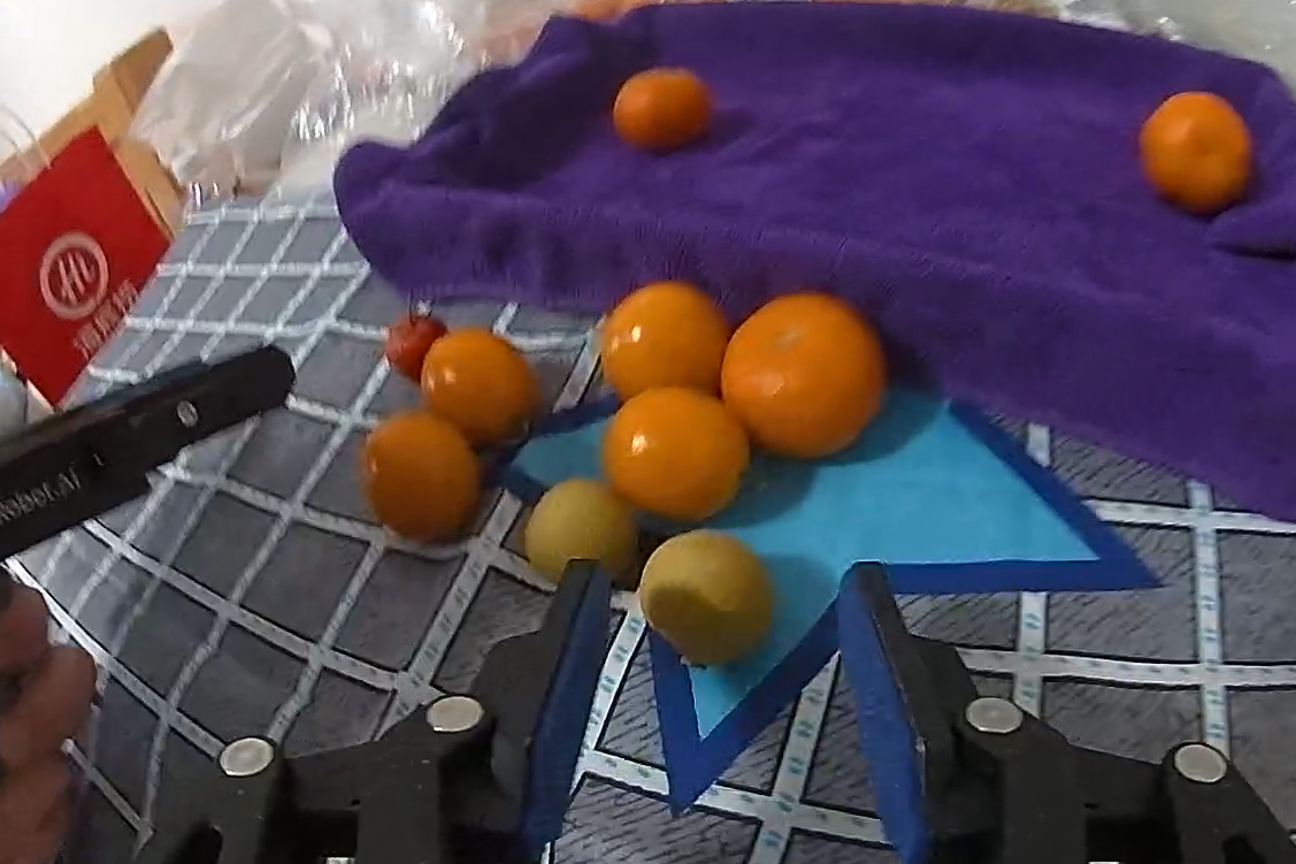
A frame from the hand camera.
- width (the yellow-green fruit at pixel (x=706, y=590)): 2.7 cm.
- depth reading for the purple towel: 24.7 cm.
